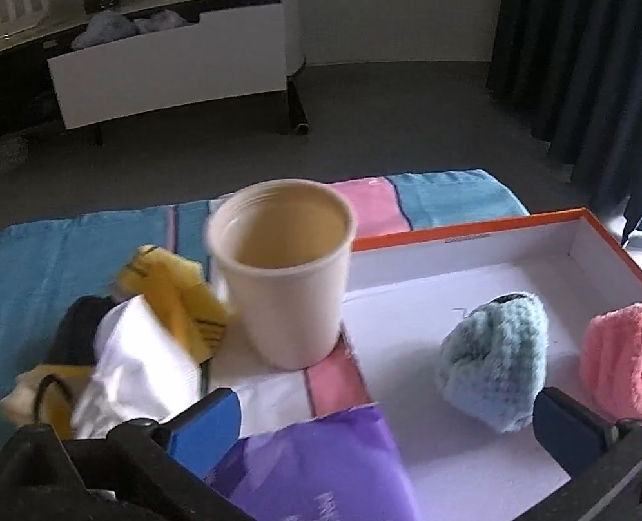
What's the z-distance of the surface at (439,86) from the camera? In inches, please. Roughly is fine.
It's about 54 inches away.
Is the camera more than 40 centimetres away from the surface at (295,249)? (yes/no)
No
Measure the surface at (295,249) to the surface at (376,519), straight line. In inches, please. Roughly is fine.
Roughly 6 inches in a straight line.
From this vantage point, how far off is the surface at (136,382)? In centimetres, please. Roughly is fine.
The camera is 21 centimetres from the surface at (136,382).
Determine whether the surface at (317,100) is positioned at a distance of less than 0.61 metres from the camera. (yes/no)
No
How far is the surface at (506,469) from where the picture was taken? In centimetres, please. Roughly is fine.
Around 23 centimetres.
